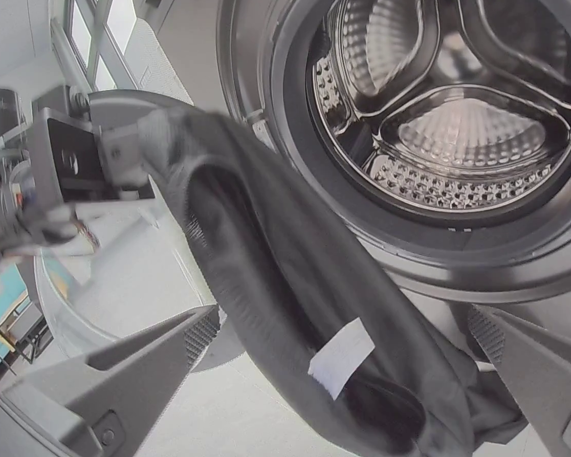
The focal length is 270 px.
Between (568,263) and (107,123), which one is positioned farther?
(107,123)

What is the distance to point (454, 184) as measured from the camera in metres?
0.455

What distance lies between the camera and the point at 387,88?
459 mm

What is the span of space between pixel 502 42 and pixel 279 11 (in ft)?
1.192

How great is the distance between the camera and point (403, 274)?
0.356m

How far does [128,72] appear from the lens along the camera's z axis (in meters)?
2.221

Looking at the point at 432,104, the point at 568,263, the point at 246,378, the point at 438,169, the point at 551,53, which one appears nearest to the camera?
the point at 568,263

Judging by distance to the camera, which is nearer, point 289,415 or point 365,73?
point 365,73

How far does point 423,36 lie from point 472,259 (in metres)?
0.376

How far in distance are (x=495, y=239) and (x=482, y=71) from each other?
302 mm

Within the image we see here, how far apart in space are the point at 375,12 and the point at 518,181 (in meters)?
0.422

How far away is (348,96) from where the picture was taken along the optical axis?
524 millimetres

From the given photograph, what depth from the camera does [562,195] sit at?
0.526 feet

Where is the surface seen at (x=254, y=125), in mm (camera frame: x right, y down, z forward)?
(-43, -130, 325)

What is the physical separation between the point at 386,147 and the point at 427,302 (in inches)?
14.19

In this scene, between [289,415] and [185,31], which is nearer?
[185,31]

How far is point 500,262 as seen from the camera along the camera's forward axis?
22.4cm

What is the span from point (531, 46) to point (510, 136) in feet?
0.565

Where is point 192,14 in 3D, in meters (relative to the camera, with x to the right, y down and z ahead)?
(-0.121, -0.239, 0.244)

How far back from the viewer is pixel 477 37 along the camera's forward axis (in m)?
0.276

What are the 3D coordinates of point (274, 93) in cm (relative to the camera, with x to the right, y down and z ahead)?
(-1.5, -14.1, 25.8)

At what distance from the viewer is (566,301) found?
0.195m

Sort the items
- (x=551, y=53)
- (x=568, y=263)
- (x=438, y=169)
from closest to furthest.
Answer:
(x=568, y=263)
(x=551, y=53)
(x=438, y=169)
